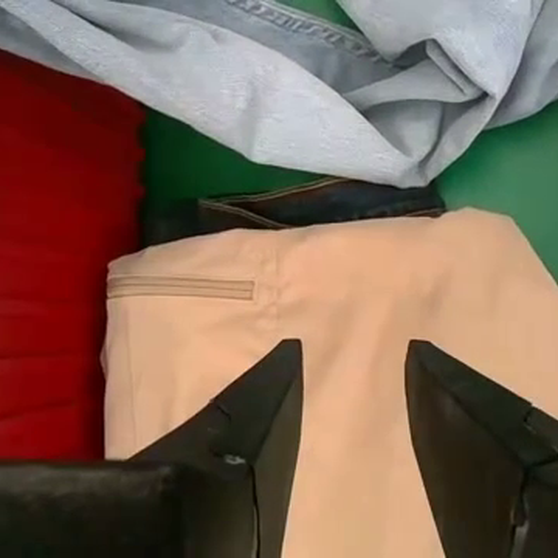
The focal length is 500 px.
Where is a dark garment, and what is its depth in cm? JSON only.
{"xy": [330, 200], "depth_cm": 31.5}
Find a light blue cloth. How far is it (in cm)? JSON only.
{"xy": [327, 99], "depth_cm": 28.5}
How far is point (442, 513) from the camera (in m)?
0.091
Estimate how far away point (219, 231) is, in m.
0.336
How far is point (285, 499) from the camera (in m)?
0.089
